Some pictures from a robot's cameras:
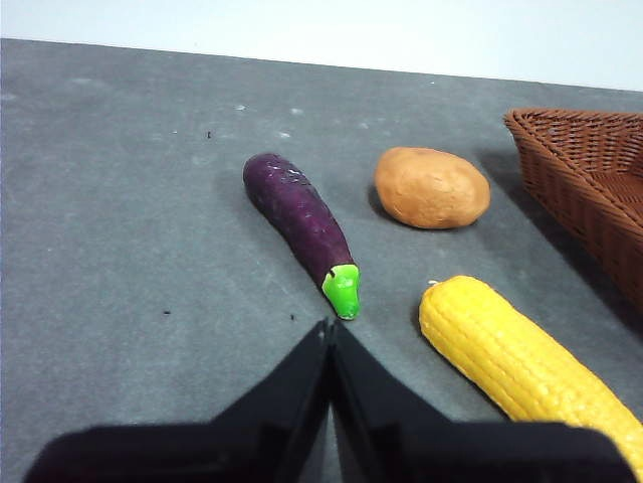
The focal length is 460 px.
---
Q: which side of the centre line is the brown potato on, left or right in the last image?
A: Right
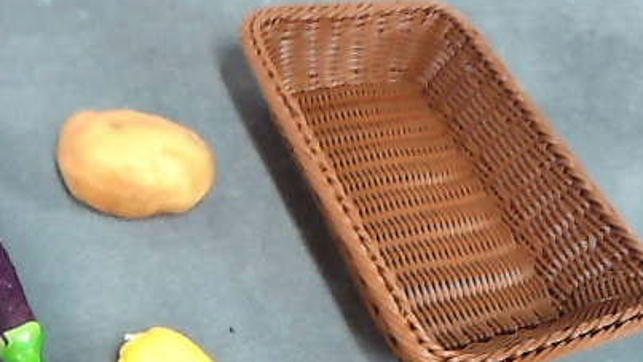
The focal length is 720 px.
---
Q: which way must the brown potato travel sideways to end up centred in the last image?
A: Right
